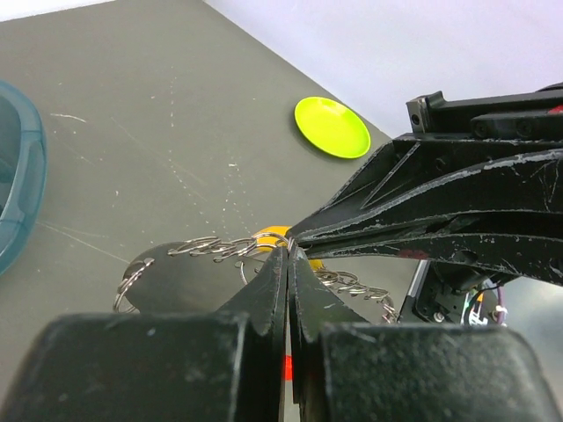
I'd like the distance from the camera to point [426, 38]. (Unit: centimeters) Looks like 61.9 centimeters.
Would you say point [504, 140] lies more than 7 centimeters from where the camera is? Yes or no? yes
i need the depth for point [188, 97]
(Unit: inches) Roughly 21.7 inches.
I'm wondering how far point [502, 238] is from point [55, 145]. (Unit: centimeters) approx 47.2 centimeters
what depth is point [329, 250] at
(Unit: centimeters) About 16.4 centimeters from the camera.
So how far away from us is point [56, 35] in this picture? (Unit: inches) Around 20.6 inches.
